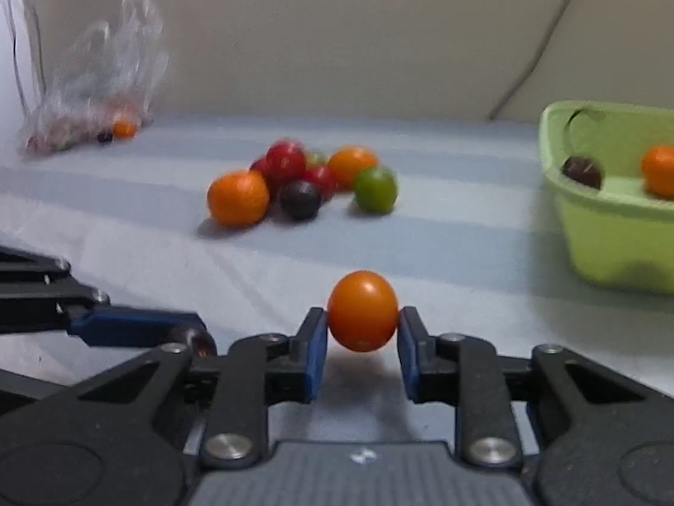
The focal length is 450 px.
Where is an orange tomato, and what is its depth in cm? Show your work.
Location: (362, 304)
Edge pixels: (362, 270), (362, 351)
Size in pixels = 351 - 270 = 81 px
Real size ~ 2.6 cm
Depth = focal length * real size / size in pixels = 450 * 2.6 / 81 = 14.4 cm
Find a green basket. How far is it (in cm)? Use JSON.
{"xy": [626, 237], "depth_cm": 16.5}
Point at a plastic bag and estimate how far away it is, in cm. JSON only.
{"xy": [105, 80], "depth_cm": 56.3}
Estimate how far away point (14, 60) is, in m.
0.700
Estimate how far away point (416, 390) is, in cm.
10.2
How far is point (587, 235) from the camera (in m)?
0.180
